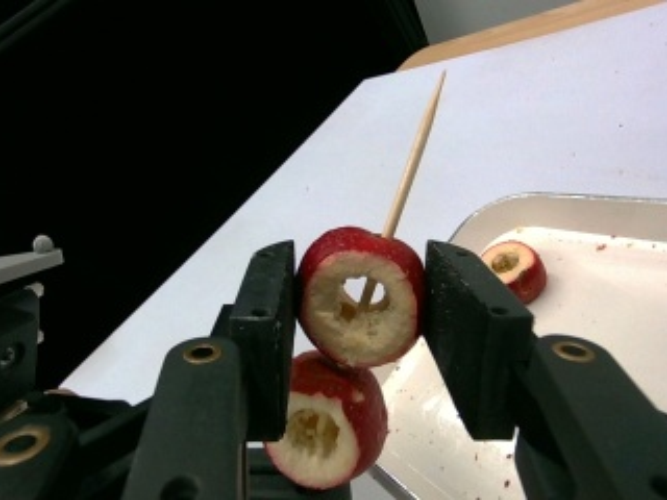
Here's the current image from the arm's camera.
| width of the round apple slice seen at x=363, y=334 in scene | 2.2 cm |
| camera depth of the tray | 18.2 cm |
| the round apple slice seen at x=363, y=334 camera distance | 8.1 cm |
